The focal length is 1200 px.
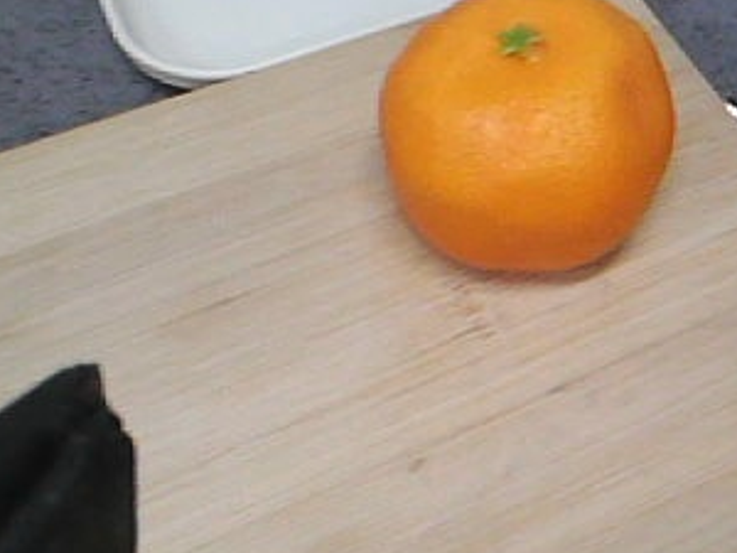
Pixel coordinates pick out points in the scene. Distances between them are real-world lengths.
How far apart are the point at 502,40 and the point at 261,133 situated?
8.5 centimetres

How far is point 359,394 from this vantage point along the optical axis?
0.290 meters

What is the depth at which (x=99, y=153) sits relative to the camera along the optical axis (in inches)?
13.24

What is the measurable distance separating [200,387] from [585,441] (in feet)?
0.302

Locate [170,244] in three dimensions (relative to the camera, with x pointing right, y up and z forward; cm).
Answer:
(-5.1, 0.8, 31.8)

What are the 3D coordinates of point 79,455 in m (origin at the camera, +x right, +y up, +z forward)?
(-0.024, -0.015, 0.106)

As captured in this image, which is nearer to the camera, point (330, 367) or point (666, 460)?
point (666, 460)

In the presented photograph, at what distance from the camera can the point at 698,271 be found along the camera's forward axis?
0.303 meters

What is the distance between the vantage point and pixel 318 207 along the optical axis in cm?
32.2

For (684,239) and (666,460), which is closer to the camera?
(666,460)

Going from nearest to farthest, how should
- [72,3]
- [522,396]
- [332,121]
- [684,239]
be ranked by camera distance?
[522,396], [684,239], [332,121], [72,3]

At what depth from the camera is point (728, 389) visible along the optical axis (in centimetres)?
28.3

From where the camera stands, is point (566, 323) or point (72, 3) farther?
point (72, 3)

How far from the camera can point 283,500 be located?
277mm

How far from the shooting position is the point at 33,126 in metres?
0.365

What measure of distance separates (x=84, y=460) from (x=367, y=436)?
181 millimetres

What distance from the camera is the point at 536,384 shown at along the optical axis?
0.945 ft

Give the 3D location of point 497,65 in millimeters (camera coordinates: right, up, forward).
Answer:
(30, 49, 277)

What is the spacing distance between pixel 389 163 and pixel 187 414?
7.6 centimetres

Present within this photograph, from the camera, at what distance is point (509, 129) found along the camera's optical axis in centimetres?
27.1

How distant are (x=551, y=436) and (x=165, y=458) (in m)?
0.088

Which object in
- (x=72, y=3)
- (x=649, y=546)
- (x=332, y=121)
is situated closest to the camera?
(x=649, y=546)

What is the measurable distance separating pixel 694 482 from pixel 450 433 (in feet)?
0.185
